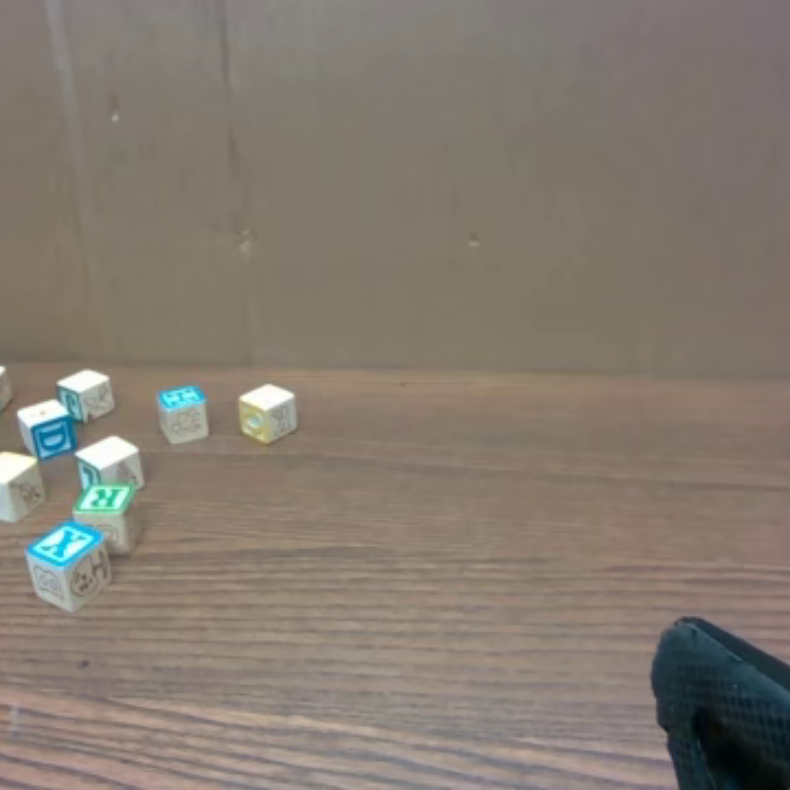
Question: Does reaching the picture-face cube @ x=7, y=483 mean moving the hand left or right? Answer in JSON.
Answer: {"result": "left"}

Question: How far sideways must you move the gripper to be aligned with the cream picture cube @ x=266, y=404, in cm? Answer in JSON. Use signs: + is right.
Answer: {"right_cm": -3.8}

Question: would 50 centimeters of forward travel leave the gripper short of the cream picture cube @ x=266, y=404
Answer in JSON.
Answer: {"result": false}

